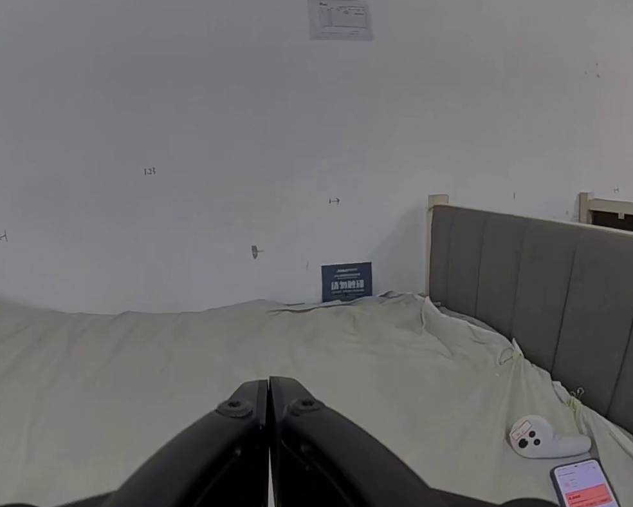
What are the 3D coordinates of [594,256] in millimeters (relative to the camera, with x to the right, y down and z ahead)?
(464, 15, 501)

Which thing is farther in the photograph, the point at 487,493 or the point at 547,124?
the point at 547,124

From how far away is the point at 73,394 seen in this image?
58.6 cm

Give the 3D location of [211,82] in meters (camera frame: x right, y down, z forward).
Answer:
(-0.334, -0.557, 1.070)

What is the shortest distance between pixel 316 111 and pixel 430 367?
854 millimetres

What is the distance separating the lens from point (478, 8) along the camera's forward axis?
115.4 cm

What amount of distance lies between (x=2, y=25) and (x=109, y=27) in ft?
1.718

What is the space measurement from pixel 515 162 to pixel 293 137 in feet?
2.890

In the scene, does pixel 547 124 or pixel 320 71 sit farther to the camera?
pixel 547 124

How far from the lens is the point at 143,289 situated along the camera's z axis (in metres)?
1.156

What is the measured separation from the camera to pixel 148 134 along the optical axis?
1.069 meters

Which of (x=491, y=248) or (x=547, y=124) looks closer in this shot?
(x=491, y=248)

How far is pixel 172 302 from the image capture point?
3.869ft

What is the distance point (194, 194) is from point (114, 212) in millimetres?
288

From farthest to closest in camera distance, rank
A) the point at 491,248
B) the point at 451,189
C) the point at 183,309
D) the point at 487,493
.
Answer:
the point at 451,189
the point at 183,309
the point at 491,248
the point at 487,493

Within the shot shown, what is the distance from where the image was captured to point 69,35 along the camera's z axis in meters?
0.940

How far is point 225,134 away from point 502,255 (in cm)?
88.4

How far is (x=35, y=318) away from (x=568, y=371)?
142.2 cm

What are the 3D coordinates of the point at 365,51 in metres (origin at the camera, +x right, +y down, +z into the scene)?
(0.182, -0.688, 1.128)

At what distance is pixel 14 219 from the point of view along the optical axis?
103.2cm

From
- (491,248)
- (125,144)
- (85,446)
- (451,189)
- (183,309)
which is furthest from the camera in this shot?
(451,189)

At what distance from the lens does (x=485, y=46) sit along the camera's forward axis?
1187 millimetres

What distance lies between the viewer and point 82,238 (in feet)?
3.582
